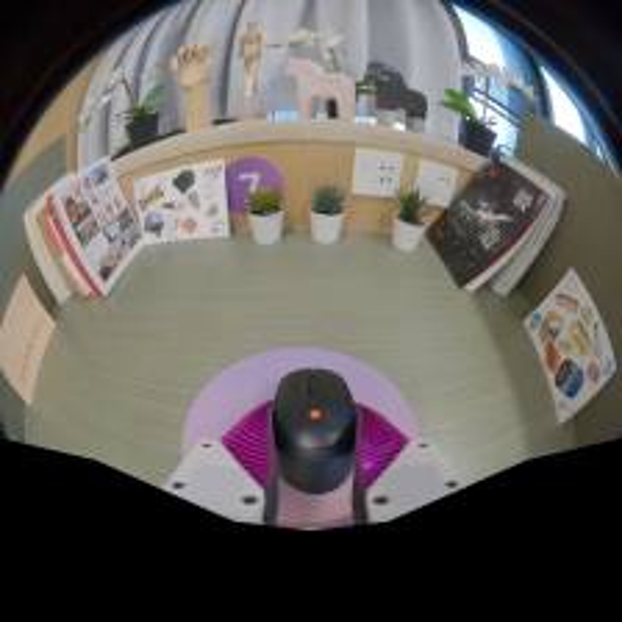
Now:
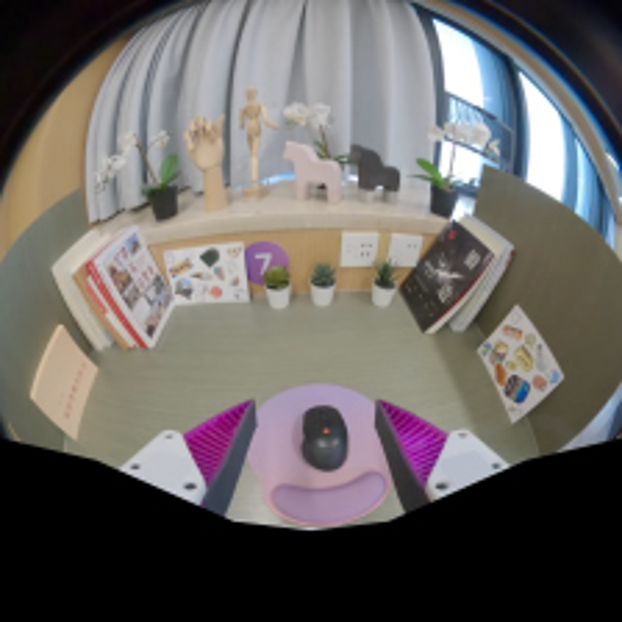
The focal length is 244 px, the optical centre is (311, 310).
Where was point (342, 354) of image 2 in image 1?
[350, 306]
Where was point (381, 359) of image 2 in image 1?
[407, 318]
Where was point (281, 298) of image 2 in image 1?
[270, 230]
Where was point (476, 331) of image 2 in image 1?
[519, 299]
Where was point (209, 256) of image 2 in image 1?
[183, 180]
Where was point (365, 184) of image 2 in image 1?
[384, 105]
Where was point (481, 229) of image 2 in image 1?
[527, 170]
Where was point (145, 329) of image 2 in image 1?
[99, 270]
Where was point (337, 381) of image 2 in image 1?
[339, 346]
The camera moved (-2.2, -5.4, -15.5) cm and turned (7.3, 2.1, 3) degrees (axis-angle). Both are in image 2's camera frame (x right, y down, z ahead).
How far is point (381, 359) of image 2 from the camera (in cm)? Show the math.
Same point in image 1: (407, 318)
Lens distortion: small
Corrected for the turn = (407, 318) rotated by (-7.3, -2.1, -3) degrees = (399, 344)
Parallax in x = 399 - 381 = 18 px
Pixels from centre = 399 - 311 = 88 px
Depth = (focal length × move right - pixels from centre × move ahead) / parallax = (244 × (-2.2) - 88 × (-15.5)) / 18 = (-536.8 - (-1364)) / 18 = 827.2 / 18 = 46.0 cm
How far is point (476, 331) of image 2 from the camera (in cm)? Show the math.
Same point in image 1: (519, 299)
Lens distortion: too large to triangulate
Depth ≈ 51.7 cm
